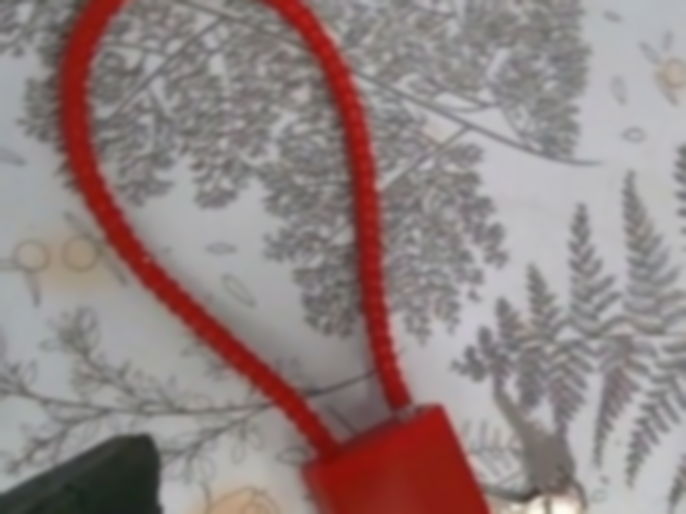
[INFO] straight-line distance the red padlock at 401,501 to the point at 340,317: 4.3 cm
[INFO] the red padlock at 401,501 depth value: 21.4 cm
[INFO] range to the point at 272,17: 22.2 cm
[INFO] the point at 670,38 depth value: 26.3 cm
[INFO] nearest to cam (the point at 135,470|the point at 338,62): the point at 135,470
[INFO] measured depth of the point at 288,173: 22.4 cm
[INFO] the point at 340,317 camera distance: 23.0 cm
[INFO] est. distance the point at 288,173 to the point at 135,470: 9.8 cm
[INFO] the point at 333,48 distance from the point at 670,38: 9.8 cm
